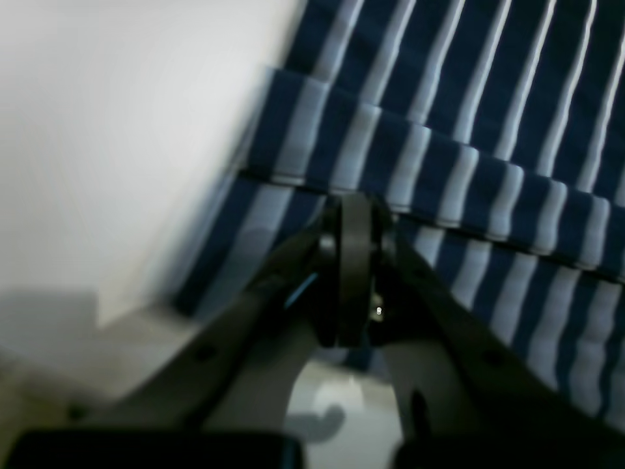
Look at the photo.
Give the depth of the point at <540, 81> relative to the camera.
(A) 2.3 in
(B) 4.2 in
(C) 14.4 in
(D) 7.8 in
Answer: D
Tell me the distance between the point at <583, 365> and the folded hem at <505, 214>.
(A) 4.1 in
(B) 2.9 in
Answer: A
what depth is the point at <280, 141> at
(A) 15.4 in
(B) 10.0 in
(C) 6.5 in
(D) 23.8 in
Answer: C
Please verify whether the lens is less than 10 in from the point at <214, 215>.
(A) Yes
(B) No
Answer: A
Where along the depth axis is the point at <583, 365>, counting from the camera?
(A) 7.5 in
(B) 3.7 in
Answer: A
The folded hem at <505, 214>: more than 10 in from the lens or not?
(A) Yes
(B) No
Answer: B
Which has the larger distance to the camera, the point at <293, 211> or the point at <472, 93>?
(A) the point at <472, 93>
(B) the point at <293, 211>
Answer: A
